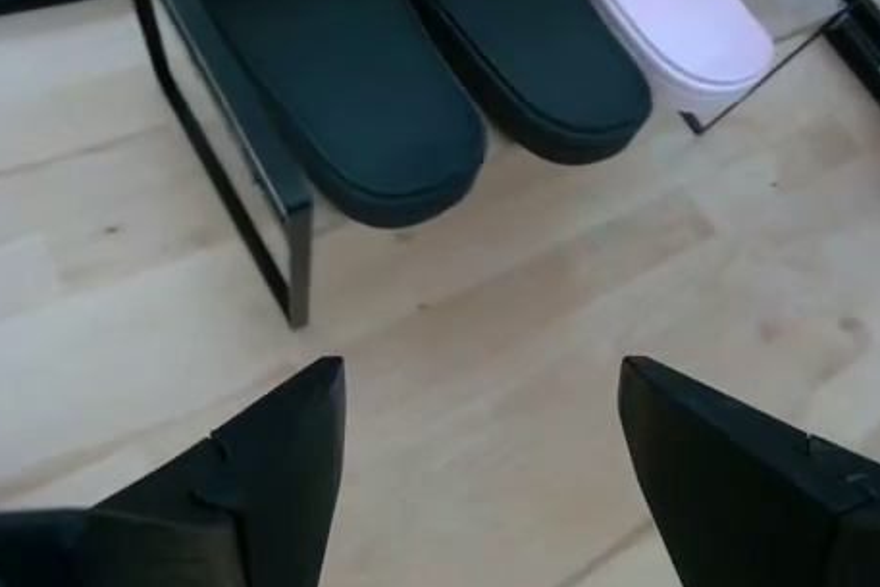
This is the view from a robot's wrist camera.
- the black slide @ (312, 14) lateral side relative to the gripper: left
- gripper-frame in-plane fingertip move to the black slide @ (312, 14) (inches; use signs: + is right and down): [-2.3, -2.6]
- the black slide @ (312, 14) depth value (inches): 10.3
